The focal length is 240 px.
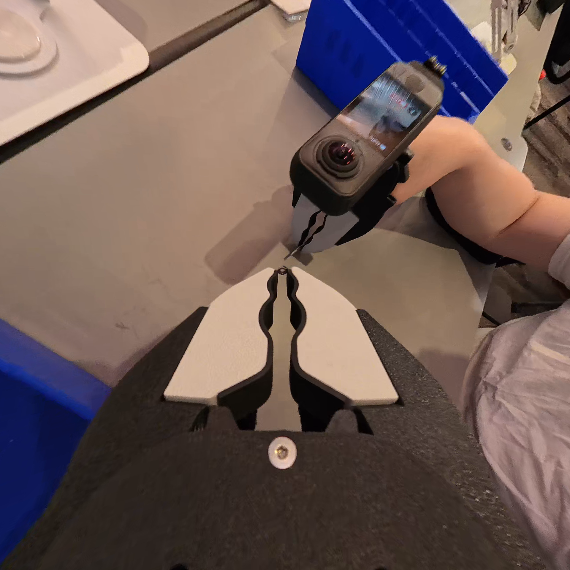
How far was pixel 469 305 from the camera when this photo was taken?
0.392 m

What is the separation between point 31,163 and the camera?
22.4 cm

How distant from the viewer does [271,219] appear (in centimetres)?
29.9

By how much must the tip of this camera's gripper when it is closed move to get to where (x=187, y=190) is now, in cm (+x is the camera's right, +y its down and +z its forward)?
(-10.9, -9.9, 12.6)

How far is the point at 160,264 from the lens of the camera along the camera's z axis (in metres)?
0.244

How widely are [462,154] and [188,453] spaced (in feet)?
1.051

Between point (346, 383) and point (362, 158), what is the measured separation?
0.123m

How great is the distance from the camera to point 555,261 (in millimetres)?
333

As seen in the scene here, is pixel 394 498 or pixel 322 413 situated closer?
pixel 394 498

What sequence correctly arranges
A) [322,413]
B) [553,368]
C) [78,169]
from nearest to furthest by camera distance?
[322,413] < [78,169] < [553,368]

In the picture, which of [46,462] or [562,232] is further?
[562,232]

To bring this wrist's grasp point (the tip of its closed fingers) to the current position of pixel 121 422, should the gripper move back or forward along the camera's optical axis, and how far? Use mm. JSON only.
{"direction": "back", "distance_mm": 87}

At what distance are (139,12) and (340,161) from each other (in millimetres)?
384

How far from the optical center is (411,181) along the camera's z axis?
228mm

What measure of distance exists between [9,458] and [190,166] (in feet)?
0.986

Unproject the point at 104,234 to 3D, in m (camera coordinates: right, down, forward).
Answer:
(-0.176, -0.049, 0.232)

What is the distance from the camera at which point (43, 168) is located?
0.227m

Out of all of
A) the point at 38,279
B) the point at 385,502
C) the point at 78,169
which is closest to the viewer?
the point at 385,502

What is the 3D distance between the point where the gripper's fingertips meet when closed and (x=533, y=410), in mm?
398

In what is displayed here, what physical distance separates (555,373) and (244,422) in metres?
0.389

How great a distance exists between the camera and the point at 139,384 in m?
0.066

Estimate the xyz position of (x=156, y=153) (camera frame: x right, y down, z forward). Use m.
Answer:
(-0.143, -0.148, 0.268)

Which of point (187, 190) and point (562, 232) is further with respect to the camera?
point (562, 232)

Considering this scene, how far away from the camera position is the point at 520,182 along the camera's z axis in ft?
1.031

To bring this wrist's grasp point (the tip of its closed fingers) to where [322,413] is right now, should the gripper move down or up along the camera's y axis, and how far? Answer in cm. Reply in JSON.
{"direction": "down", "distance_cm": 4.6}

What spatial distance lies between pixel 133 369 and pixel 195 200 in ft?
0.789

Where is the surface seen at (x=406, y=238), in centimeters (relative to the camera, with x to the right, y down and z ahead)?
(19.0, -7.3, 37.4)
